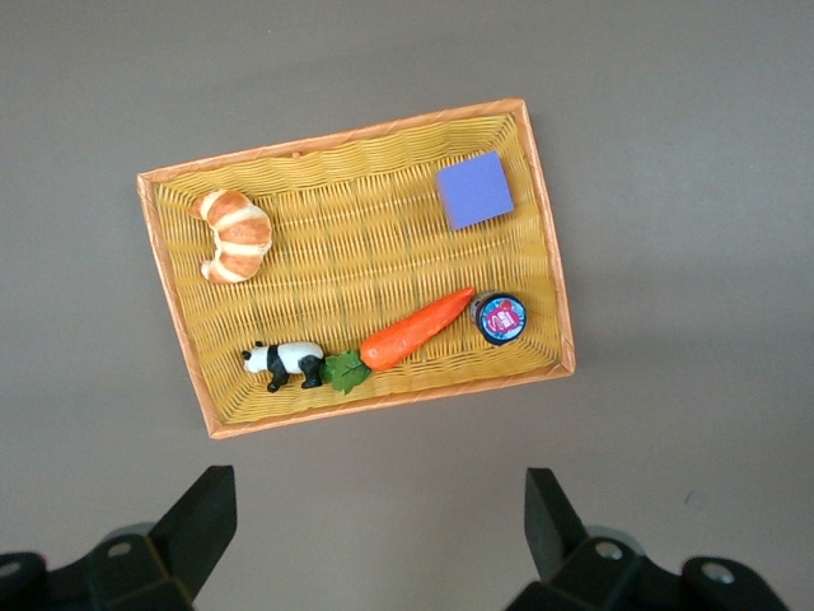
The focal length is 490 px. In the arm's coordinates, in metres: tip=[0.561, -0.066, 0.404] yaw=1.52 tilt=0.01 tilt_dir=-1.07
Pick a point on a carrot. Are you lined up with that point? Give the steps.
Carrot: pixel (388, 346)
Spot straight below the gripper: (405, 336)
Offset right in the image ≈ -0.019 m
Offset up in the image ≈ -0.010 m
Image right, in the arm's axes = (cos(yaw), sin(yaw)) = (cos(1.52), sin(1.52)) = (0.051, 0.999)
Image up, in the arm's axes = (-sin(yaw), cos(yaw)) = (-0.999, 0.051)
Move = offset right * image right + offset up * image up = -0.019 * (0.051, 0.999) + (-0.010) * (-0.999, 0.051) = (0.009, -0.019) m
New position = tip + move = (0.561, -0.066) + (0.009, -0.019) = (0.570, -0.085) m
Length of the move = sqrt(0.009^2 + (-0.019)^2) = 0.021 m
Lined up (within 0.02 m)? 0.021 >= 0.02, so no
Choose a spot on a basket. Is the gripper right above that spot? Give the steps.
Basket: pixel (365, 251)
Spot straight below the gripper: (405, 336)
Offset right in the image ≈ -0.043 m
Offset up in the image ≈ 0.093 m
Image right, in the arm's axes = (cos(yaw), sin(yaw)) = (cos(1.52), sin(1.52)) = (0.051, 0.999)
Image up, in the arm's axes = (-sin(yaw), cos(yaw)) = (-0.999, 0.051)
Move = offset right * image right + offset up * image up = -0.043 * (0.051, 0.999) + 0.093 * (-0.999, 0.051) = (-0.095, -0.038) m
New position = tip + move = (0.561, -0.066) + (-0.095, -0.038) = (0.466, -0.104) m
Length of the move = sqrt((-0.095)^2 + (-0.038)^2) = 0.102 m
Lined up (within 0.02 m)? 0.102 >= 0.02, so no
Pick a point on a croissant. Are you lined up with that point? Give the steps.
Croissant: pixel (242, 225)
Spot straight below the gripper: (405, 336)
Offset right in the image ≈ -0.164 m
Offset up in the image ≈ 0.120 m
Image right, in the arm's axes = (cos(yaw), sin(yaw)) = (cos(1.52), sin(1.52)) = (0.051, 0.999)
Image up, in the arm's axes = (-sin(yaw), cos(yaw)) = (-0.999, 0.051)
Move = offset right * image right + offset up * image up = -0.164 * (0.051, 0.999) + 0.120 * (-0.999, 0.051) = (-0.128, -0.158) m
New position = tip + move = (0.561, -0.066) + (-0.128, -0.158) = (0.433, -0.224) m
Length of the move = sqrt((-0.128)^2 + (-0.158)^2) = 0.203 m
Lined up (within 0.02 m)? 0.203 >= 0.02, so no
